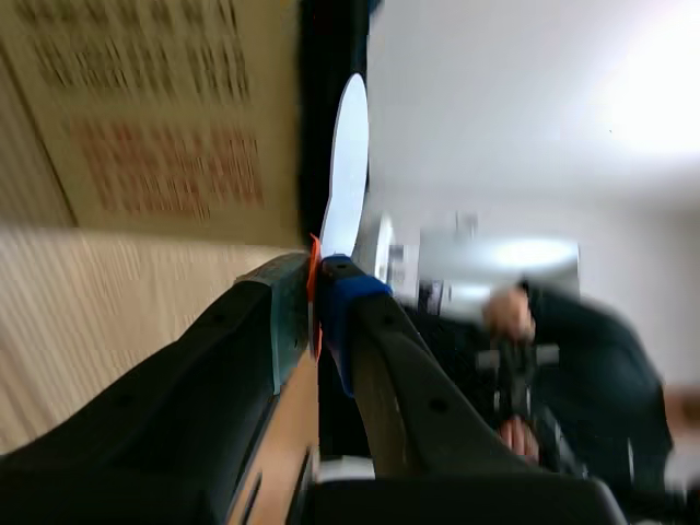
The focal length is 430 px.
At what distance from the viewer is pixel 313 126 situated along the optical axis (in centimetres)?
13.3

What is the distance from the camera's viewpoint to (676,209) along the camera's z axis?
2.180m

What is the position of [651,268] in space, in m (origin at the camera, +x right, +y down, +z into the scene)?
(1.553, 0.044, 2.229)

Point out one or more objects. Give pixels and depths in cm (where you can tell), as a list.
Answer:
- cardboard box (164,120): 14.2 cm
- white plastic spoon (343,164)

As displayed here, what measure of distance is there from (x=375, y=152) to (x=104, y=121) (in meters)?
1.983

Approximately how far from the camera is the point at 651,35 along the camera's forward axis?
3.863 feet

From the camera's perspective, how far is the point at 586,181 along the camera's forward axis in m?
2.036

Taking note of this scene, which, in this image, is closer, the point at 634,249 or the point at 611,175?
the point at 611,175

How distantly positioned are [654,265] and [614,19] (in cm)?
155.0

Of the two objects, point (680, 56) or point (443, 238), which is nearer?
point (680, 56)

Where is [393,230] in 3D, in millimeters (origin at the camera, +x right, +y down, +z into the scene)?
(213, -176, 2525)

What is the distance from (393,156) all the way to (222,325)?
208.0 cm

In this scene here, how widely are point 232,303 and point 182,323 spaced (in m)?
0.201

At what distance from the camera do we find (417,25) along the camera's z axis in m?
1.263

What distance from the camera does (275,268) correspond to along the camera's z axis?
111 millimetres

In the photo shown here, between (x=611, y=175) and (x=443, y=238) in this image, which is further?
(x=443, y=238)

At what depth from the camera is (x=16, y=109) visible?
146 mm

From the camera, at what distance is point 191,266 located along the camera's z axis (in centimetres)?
27.7
